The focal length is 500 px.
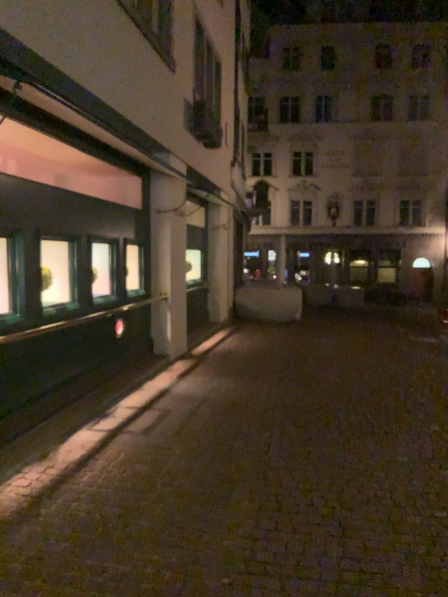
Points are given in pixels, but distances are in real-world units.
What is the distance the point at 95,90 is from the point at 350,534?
13.7 feet

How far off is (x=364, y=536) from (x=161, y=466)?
1524 millimetres

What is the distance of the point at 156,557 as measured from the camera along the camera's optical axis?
2.65 meters

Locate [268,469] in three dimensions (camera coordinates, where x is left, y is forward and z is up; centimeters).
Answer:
(-34, 378, -133)

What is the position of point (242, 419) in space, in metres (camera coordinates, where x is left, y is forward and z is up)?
(-0.19, 4.82, -1.23)

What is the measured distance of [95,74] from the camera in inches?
183

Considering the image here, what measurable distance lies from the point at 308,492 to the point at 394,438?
56.5 inches

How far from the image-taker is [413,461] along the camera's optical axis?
3992 mm

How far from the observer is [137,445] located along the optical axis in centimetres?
408

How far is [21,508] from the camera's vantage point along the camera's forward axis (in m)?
3.06

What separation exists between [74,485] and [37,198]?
94.9 inches

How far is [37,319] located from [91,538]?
221cm

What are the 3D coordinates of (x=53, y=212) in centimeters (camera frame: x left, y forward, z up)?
(158, 467, 74)

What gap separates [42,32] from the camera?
3.82 metres

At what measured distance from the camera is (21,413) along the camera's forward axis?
418 centimetres

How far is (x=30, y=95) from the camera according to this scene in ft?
11.5

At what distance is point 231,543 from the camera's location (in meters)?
2.82

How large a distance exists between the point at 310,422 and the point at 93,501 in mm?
2349
